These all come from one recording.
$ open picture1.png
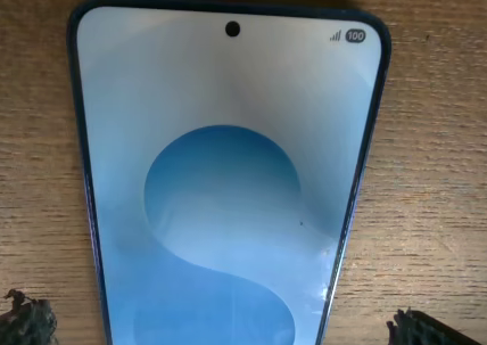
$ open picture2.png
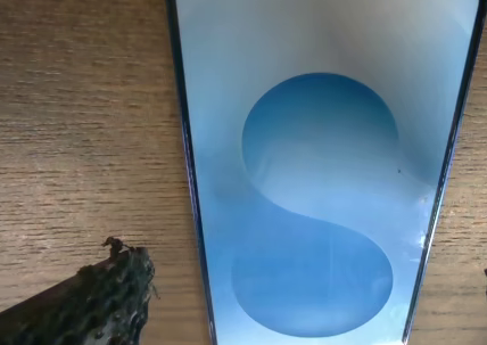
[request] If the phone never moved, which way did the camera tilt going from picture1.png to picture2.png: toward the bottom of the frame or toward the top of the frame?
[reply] Toward the bottom of the frame.
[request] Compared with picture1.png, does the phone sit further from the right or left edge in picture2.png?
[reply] Left.
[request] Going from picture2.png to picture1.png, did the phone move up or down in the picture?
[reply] Down.
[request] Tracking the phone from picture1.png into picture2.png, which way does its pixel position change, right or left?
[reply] Right.
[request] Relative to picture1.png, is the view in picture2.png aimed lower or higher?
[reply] Lower.
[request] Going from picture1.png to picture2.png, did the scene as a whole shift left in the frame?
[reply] No.
